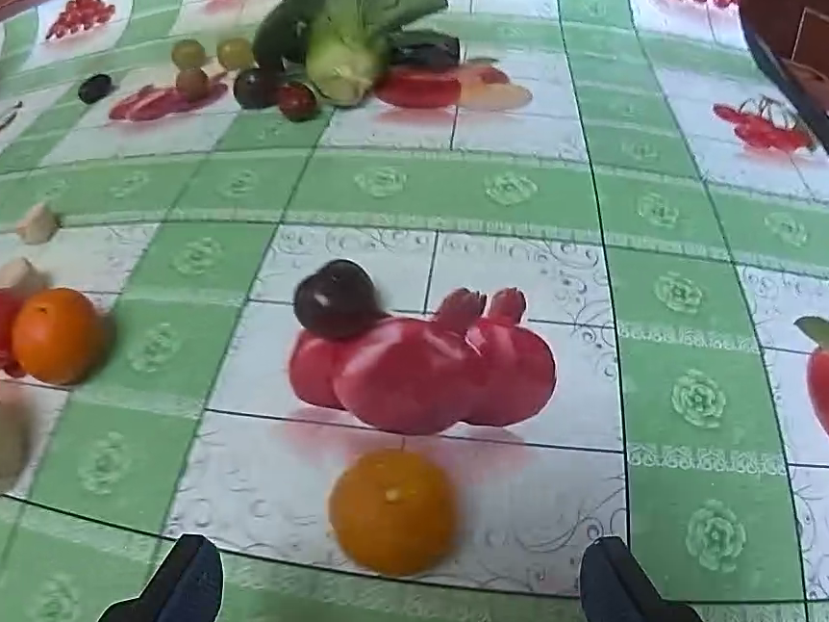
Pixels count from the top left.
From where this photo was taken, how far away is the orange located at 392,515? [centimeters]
14.1 centimeters
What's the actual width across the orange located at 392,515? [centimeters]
3.2 centimeters
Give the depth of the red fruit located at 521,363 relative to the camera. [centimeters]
19.1 centimeters
